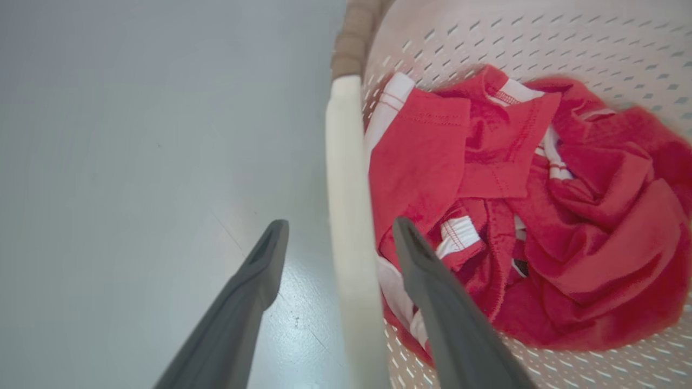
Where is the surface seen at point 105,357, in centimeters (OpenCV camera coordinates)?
(-17.6, 11.1, 18.5)

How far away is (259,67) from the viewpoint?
0.193 meters

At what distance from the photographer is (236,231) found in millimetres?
197

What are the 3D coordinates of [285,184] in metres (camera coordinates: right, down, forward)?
(-0.046, -0.017, 0.201)

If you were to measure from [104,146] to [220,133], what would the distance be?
79 millimetres

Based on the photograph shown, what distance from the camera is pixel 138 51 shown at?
17.7 cm

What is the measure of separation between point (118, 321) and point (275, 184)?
5.99 inches

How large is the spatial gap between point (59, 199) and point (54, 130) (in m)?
0.047

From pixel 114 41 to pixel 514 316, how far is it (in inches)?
12.67

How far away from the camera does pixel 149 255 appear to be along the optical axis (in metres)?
0.188

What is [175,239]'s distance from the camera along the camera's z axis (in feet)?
0.623

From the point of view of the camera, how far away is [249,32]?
190 mm

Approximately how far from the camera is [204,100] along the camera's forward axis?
0.613ft

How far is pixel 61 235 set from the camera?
0.176 meters

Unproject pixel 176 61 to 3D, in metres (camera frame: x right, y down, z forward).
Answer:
(-0.119, -0.103, 0.182)

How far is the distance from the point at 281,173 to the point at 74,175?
0.141m

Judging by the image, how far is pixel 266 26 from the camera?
192mm

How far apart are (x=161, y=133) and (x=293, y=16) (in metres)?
0.129
